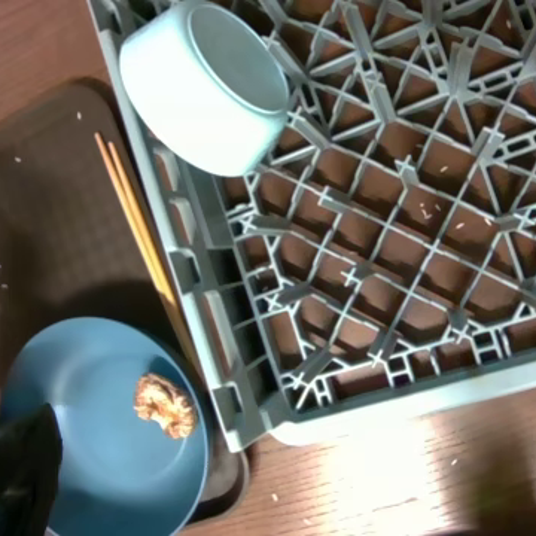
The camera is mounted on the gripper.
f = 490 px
Question: What lateral offset separates the blue plate at (133,474) from the gripper's fingertips?
Answer: Left by 16.7 cm

Question: What is the up/down distance the TCP must travel in the tool frame to align with the blue plate at (133,474)?
Answer: Down by 28.8 cm

Question: If the end effector travels 18 cm straight along where it's pointed, does it stop short of the blue plate at (133,474)? (yes/no)
Answer: Yes

